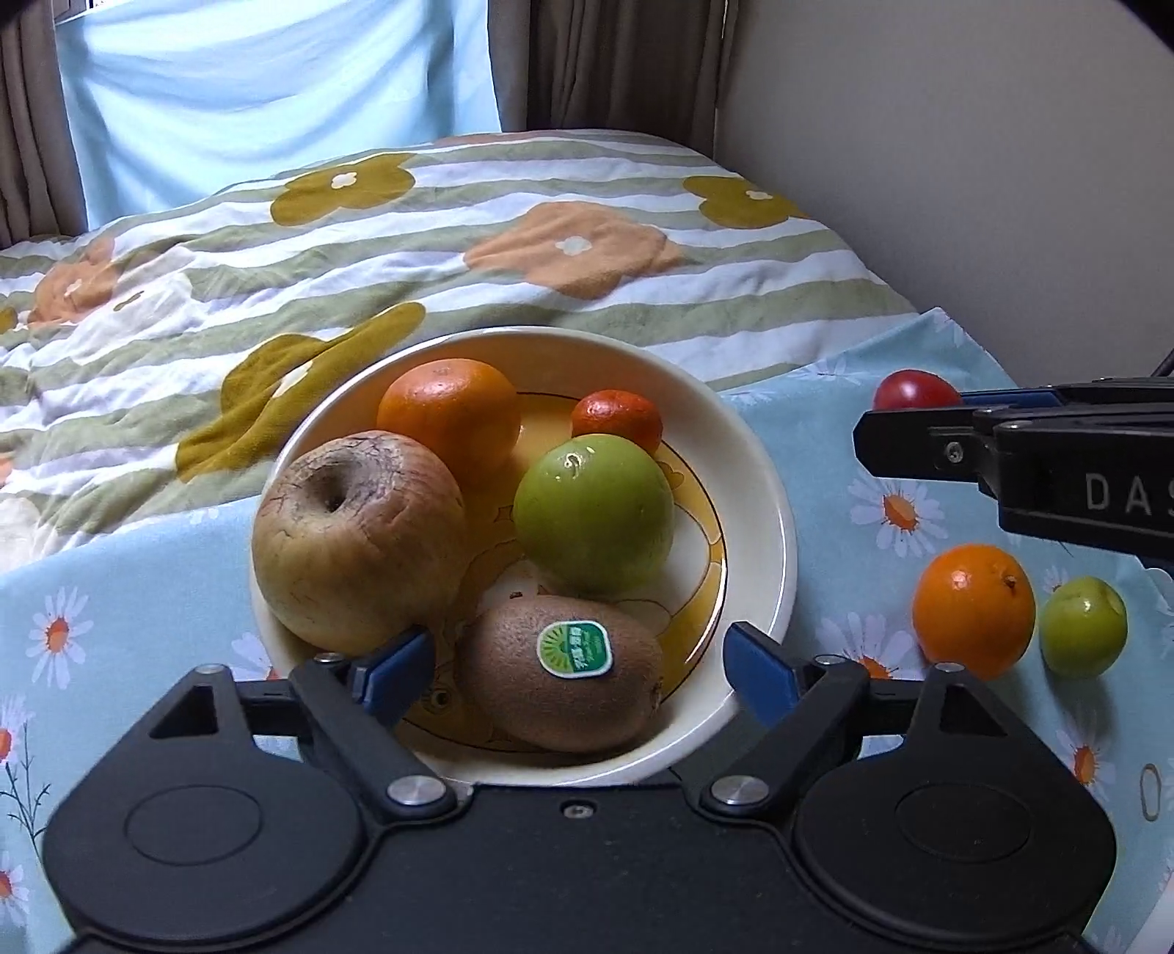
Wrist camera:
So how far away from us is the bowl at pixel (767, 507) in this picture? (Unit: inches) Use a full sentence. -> The bowl at pixel (767, 507) lies at roughly 7.9 in from the camera.
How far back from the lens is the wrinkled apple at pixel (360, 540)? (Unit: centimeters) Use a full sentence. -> The z-distance from the camera to the wrinkled apple at pixel (360, 540) is 14.2 cm.
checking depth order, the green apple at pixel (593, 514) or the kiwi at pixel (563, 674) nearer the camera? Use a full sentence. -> From the camera's viewpoint, the closer of the green apple at pixel (593, 514) and the kiwi at pixel (563, 674) is the kiwi.
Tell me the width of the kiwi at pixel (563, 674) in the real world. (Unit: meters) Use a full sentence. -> A gripper closing on the kiwi at pixel (563, 674) needs an opening of about 0.063 m.
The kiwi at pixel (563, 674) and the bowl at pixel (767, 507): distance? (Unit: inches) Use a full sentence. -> The segment joining the kiwi at pixel (563, 674) and the bowl at pixel (767, 507) has a length of 4.1 in.
